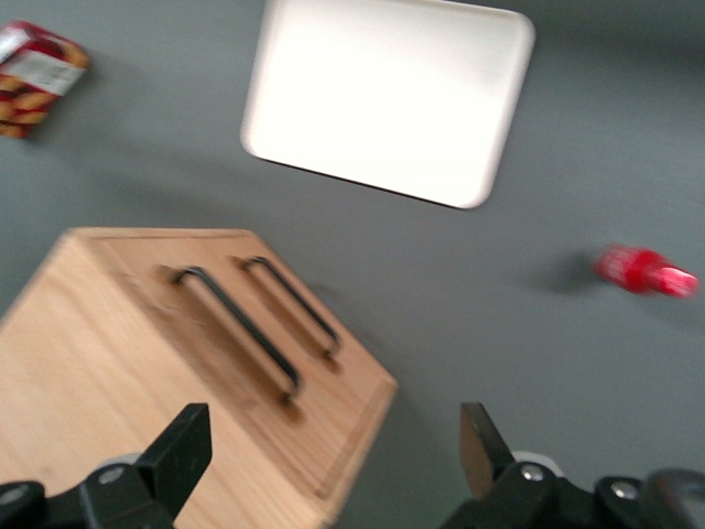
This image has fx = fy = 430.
Am I, at my fingertips, closer than 20 centimeters to the handle located at [258, 259]? (Y/N)
N
